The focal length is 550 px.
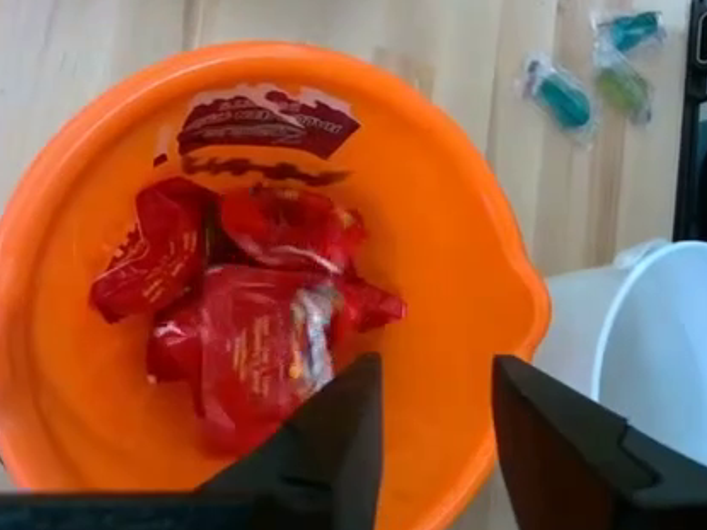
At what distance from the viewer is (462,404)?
20.4 centimetres

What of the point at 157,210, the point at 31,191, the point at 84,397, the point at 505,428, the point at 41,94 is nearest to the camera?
the point at 505,428

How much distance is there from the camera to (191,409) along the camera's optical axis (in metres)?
0.252

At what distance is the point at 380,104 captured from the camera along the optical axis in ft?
0.596

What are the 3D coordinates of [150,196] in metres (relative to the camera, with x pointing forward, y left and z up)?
(0.207, 0.074, 0.025)

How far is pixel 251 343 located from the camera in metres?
0.227

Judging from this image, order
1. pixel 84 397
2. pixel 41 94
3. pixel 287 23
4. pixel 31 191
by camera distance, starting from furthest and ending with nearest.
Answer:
pixel 287 23
pixel 41 94
pixel 84 397
pixel 31 191

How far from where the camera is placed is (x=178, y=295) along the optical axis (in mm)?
224

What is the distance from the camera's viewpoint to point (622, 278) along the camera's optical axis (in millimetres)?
245

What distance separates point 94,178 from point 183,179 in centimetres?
6.3

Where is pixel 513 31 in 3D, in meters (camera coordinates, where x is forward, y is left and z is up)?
(0.365, -0.107, 0.156)

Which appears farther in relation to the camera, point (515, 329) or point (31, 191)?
point (515, 329)

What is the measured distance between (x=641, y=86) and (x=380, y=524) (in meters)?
0.380

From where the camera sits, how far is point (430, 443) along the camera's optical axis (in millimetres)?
203

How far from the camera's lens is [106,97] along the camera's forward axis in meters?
0.146

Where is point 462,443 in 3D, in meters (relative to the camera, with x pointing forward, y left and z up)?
(0.193, -0.039, -0.064)

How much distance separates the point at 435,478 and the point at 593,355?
0.095 meters

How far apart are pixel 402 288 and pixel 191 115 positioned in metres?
0.121

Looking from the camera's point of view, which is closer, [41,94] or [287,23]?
[41,94]

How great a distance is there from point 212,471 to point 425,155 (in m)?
0.148

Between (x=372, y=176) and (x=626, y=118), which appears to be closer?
(x=372, y=176)

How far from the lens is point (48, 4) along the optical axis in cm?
26.1

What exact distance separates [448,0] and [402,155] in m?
0.195
